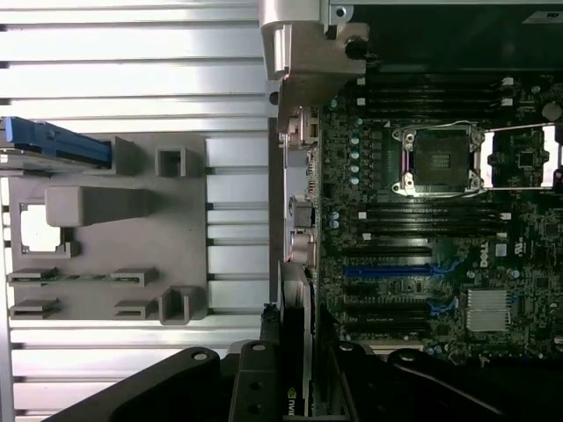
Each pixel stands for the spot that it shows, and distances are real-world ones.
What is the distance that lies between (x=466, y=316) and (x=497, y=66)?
0.260 m

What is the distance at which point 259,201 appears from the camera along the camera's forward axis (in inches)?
15.18

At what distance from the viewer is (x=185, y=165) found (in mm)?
341

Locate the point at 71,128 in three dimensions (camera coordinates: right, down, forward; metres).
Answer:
(-0.234, -0.097, 0.384)

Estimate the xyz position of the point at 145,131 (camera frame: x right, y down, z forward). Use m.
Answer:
(-0.150, -0.093, 0.383)

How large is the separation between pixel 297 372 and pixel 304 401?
0.035ft

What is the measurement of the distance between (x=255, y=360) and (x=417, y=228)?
0.309 m

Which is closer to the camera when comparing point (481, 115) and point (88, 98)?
point (481, 115)

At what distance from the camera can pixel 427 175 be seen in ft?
1.186

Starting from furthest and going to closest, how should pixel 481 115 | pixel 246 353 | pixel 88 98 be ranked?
1. pixel 88 98
2. pixel 481 115
3. pixel 246 353

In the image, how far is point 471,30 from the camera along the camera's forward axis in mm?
255

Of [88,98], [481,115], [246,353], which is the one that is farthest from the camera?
[88,98]

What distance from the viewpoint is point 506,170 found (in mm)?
363

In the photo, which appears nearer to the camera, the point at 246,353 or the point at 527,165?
the point at 246,353

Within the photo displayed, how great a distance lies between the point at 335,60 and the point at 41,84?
408 mm

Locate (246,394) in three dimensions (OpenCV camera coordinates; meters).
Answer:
(-0.008, 0.041, 0.079)

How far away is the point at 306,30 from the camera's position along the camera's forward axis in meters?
0.105

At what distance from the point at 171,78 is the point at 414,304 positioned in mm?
362

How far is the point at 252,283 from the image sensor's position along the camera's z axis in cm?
39.0

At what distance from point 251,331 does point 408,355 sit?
31.2 cm

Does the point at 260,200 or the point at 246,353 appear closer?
the point at 246,353

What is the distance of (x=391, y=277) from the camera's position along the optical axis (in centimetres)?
37.0

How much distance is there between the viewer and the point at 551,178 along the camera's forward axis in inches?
12.43
